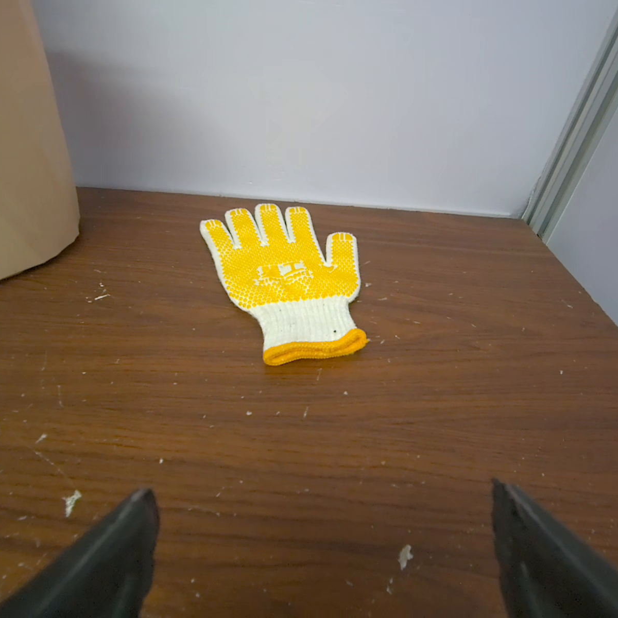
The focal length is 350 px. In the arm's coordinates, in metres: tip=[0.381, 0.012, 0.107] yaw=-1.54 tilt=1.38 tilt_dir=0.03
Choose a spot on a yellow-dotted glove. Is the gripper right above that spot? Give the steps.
Yellow-dotted glove: pixel (296, 290)
Going straight down, the gripper lands at: (309, 611)
Error right in the image ~ -0.015 m
Error up in the image ~ 0.197 m
Image right, in the arm's axes = (cos(yaw), sin(yaw)) = (cos(-1.54), sin(-1.54)) = (0.031, -1.000)
Image up, in the arm's axes = (-sin(yaw), cos(yaw)) = (1.000, 0.031)
Move = error right * image right + error up * image up = -0.015 * (0.031, -1.000) + 0.197 * (1.000, 0.031) = (0.197, 0.021) m
Target = tip + move = (0.381, 0.012) + (0.197, 0.021) = (0.578, 0.033) m
Length of the move = sqrt(0.197**2 + 0.021**2) = 0.198 m
Lined up (within 0.02 m)? 0.198 >= 0.02, so no
